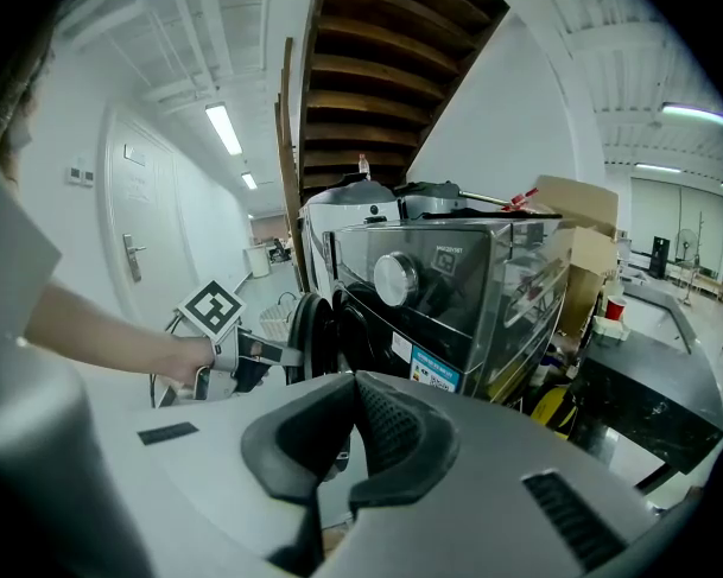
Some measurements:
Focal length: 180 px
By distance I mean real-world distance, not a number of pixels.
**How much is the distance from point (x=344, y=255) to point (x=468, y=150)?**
It's about 161.7 centimetres.

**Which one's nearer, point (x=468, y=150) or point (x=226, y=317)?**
Point (x=226, y=317) is nearer the lens.

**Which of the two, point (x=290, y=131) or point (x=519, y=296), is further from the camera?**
Farther: point (x=290, y=131)

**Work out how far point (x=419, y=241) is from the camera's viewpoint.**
Its depth is about 17.6 centimetres.

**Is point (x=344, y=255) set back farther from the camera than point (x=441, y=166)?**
no

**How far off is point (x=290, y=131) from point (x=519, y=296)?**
216.7 centimetres

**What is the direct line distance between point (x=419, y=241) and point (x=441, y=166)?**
That's roughly 182.6 centimetres.

